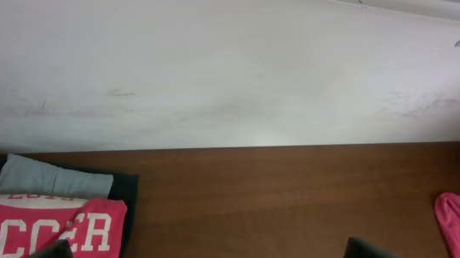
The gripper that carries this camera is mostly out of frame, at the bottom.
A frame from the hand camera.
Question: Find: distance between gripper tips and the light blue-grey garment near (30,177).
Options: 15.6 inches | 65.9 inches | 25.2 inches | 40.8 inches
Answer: 15.6 inches

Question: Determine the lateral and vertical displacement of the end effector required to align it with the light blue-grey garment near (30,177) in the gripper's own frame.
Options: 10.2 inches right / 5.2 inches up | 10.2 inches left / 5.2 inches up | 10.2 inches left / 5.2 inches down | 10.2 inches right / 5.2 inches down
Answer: 10.2 inches left / 5.2 inches down

